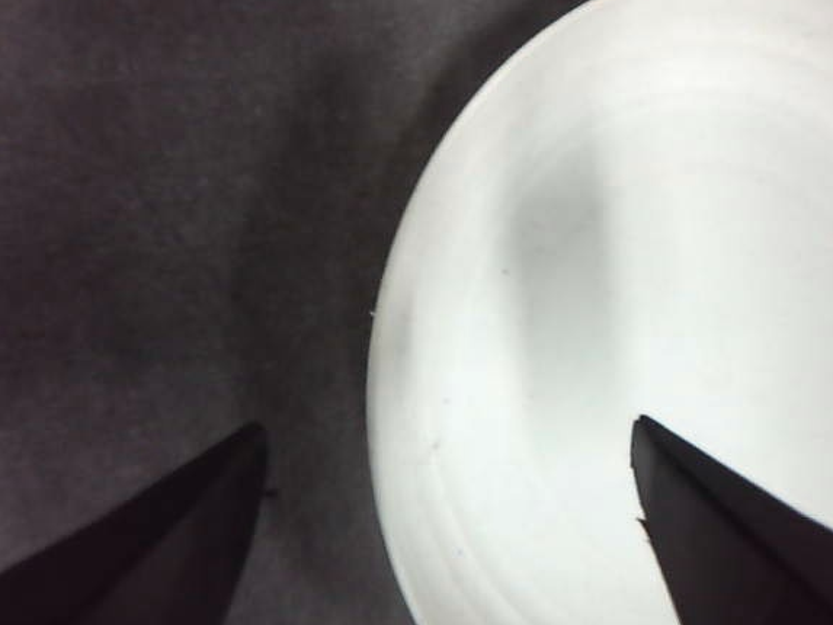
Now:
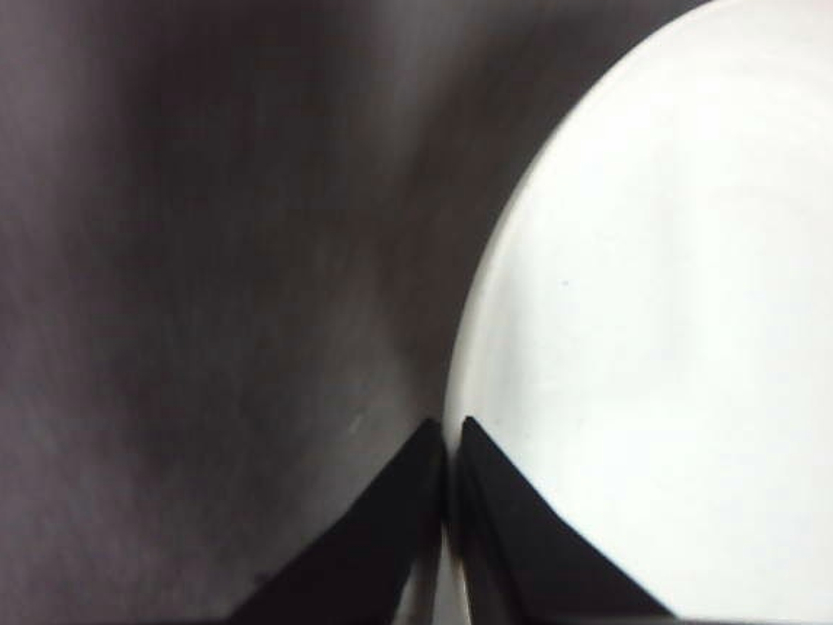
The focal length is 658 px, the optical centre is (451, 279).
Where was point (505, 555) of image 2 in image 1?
on the gripper
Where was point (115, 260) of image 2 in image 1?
[71, 126]
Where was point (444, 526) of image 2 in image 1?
on the gripper
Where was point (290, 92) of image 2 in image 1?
out of view
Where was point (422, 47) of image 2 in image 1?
out of view
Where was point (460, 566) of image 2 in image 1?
on the gripper
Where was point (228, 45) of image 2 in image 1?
out of view
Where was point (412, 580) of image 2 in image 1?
on the gripper
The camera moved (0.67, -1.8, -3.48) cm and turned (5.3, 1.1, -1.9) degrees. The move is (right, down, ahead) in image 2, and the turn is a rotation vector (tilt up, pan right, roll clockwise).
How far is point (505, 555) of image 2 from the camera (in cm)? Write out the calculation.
Match in image 1: it moves with the camera, so can't triangulate
Depth by eye: about 7.8 cm
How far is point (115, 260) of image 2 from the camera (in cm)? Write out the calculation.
Match in image 1: (71, 126)
Lens distortion: small
Corrected for the turn = (71, 126) rotated by (-5.3, -1.1, 1.9) degrees = (65, 175)
Parallax in y = 175 - 260 = -85 px
Pixels from centre = 175 - 279 = -104 px
Depth = (focal length * move down - pixels from centre * move ahead) / parallax = (658 * (-1.8) - (-104) * (-3.48)) / (-85) = (-1184.4 - 361.92) / (-85) = -1546.32 / (-85) = 18.2 cm
